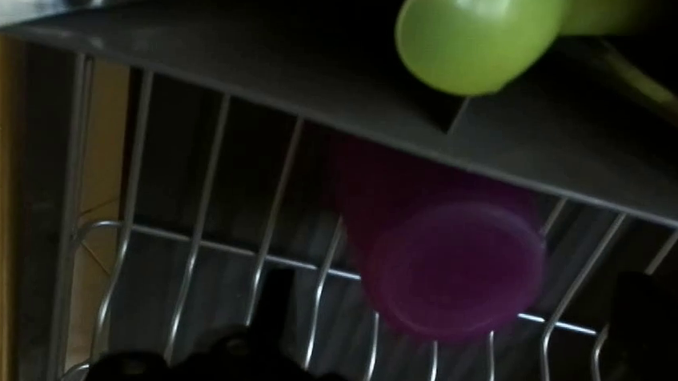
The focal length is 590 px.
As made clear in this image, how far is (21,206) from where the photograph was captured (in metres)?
0.176

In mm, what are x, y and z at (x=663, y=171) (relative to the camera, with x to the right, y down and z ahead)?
(90, -5, 164)

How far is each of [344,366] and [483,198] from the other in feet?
0.595

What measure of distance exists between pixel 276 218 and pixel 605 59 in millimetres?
150

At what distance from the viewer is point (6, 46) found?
0.493 feet

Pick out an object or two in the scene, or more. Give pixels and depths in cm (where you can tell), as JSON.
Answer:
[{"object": "cup", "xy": [459, 271], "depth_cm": 17.3}, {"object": "grey caddy", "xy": [303, 90], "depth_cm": 13.5}, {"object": "scoop", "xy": [483, 18], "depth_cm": 11.4}, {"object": "wires", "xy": [135, 155]}]

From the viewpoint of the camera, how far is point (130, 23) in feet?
0.428

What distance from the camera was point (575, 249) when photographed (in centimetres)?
28.4

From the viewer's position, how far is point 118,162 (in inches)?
9.88

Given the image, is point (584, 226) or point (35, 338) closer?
point (35, 338)

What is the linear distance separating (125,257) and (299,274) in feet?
0.269

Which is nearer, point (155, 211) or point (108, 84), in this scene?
point (108, 84)

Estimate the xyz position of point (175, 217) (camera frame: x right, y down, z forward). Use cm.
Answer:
(-7.4, 1.2, 26.5)

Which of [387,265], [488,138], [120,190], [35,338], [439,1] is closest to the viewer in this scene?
[439,1]

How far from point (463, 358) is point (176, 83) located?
20.1 cm

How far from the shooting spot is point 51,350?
248mm

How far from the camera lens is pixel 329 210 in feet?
0.877

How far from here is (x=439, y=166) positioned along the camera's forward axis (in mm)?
174
